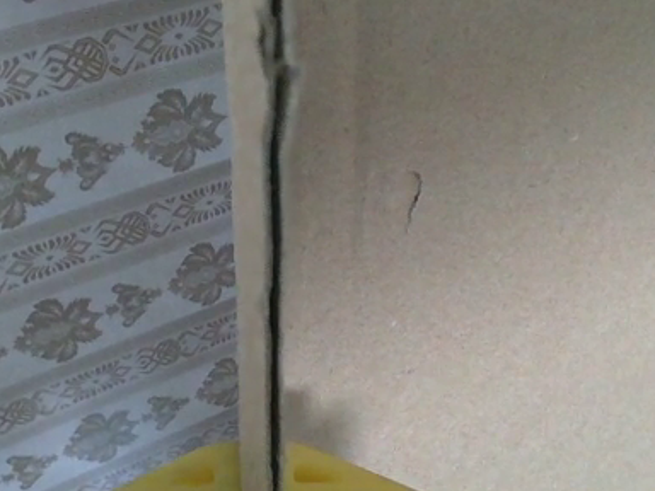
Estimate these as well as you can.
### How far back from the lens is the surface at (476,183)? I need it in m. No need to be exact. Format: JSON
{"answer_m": 0.12}

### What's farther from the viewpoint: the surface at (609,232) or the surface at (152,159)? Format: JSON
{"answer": "surface at (152,159)"}

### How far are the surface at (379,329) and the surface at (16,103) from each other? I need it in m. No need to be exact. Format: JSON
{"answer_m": 0.39}

